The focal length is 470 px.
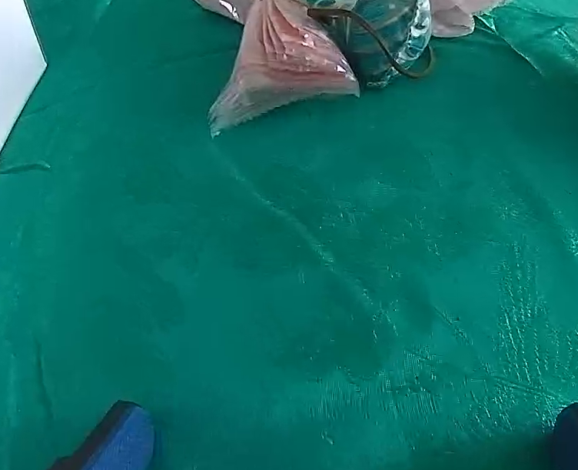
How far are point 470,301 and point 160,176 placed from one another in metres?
0.118

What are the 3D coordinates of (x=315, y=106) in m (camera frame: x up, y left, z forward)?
(0.053, -0.010, 0.192)

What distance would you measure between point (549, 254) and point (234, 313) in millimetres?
99

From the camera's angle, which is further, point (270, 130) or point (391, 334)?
point (270, 130)

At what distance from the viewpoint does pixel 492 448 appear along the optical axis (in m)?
0.099

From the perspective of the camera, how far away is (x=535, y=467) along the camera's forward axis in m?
0.094

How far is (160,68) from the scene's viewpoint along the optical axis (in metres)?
0.231

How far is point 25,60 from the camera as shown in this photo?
0.232 meters

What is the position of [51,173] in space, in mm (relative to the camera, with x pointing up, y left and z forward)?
(28, 103, 186)

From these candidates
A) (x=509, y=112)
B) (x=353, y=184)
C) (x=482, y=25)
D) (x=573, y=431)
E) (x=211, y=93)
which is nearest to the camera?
(x=573, y=431)

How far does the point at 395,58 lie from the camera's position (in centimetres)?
18.4

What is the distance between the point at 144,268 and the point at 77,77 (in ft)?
0.517

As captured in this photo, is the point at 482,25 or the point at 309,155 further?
the point at 482,25

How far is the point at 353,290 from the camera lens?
5.25 inches

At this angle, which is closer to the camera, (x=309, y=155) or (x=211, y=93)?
(x=309, y=155)

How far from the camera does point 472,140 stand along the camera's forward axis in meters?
0.170

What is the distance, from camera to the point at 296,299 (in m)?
0.133

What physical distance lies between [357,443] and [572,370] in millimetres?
62

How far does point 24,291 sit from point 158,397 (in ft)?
0.226

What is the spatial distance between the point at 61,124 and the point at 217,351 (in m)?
0.153

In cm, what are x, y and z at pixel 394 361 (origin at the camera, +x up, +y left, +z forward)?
(-3.3, -2.7, 11.8)

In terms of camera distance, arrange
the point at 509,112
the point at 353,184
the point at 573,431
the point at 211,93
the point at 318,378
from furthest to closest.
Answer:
the point at 211,93, the point at 509,112, the point at 353,184, the point at 318,378, the point at 573,431

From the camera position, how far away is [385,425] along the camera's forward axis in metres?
0.107
